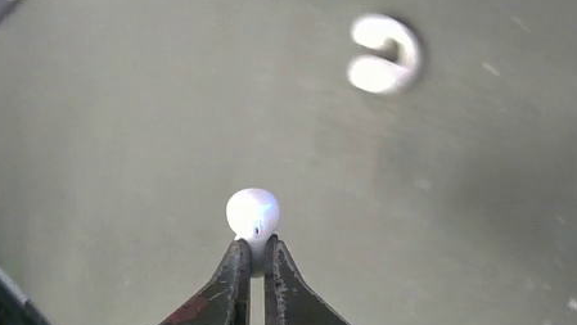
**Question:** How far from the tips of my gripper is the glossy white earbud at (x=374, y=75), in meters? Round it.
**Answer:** About 0.08 meters straight-line.

